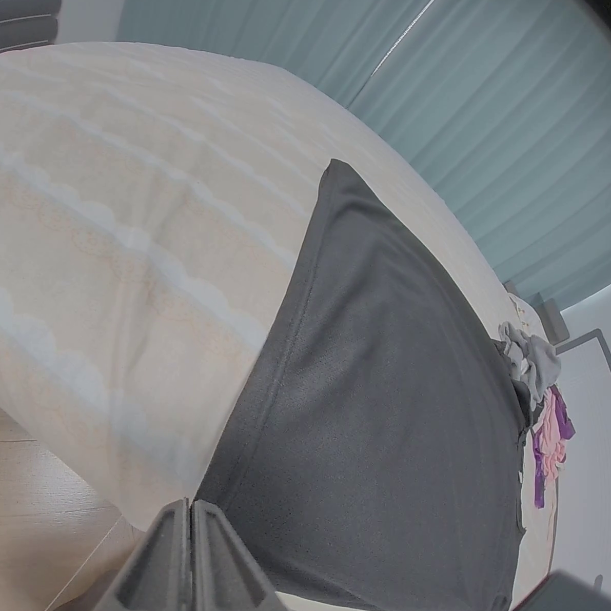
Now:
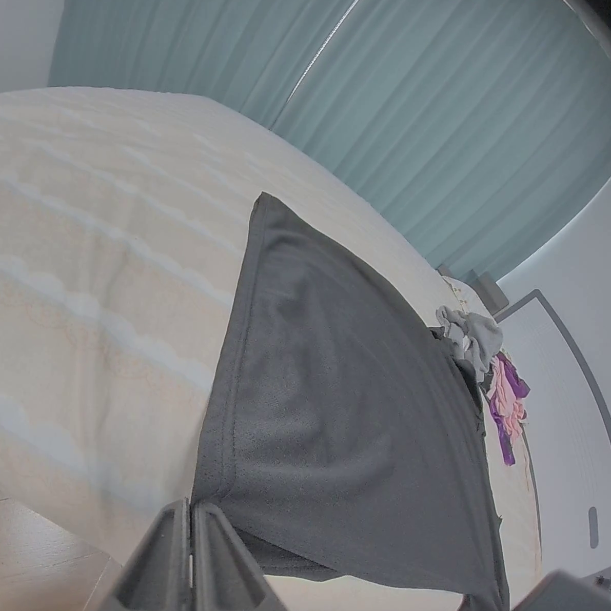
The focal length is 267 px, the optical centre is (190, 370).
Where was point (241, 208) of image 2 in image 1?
[311, 172]
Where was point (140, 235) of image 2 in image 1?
[202, 180]
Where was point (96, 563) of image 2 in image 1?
[108, 517]
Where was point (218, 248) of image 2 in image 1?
[285, 206]
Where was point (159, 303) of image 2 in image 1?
[216, 249]
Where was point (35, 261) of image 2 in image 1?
[88, 191]
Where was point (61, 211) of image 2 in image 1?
[122, 147]
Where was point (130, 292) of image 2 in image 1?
[186, 233]
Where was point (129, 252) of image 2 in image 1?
[189, 194]
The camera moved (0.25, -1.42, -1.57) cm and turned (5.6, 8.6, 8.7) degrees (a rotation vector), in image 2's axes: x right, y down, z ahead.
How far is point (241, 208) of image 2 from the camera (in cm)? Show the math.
Same point in image 1: (311, 172)
Lens distortion: too large to triangulate
Depth by eye ≈ 30.8 cm
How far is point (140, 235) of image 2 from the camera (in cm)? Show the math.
Same point in image 1: (202, 180)
Lens distortion: too large to triangulate
Depth by eye ≈ 20.7 cm
